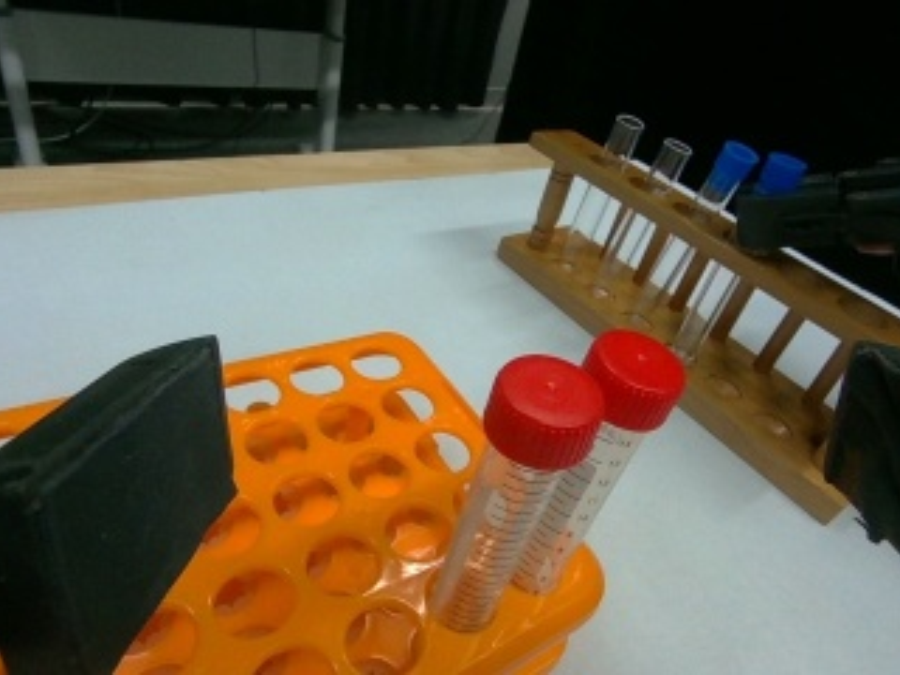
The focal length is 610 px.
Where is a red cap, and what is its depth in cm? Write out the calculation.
Pixel: (541, 417)
Edges: (490, 394), (596, 430)
Apparent span = √((596 - 490)² + (430 - 394)²) = 112 px
True span ≈ 2.0 cm
Depth = focal length × true span / apparent span = 610 × 2.0 / 112 = 10.9 cm
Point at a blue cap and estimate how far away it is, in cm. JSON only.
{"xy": [783, 172], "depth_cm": 26.3}
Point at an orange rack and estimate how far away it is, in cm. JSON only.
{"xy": [293, 600], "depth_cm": 14.5}
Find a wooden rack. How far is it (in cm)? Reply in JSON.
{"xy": [766, 414], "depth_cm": 30.8}
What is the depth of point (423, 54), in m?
2.342
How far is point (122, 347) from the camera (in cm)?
26.4
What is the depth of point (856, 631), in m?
0.233
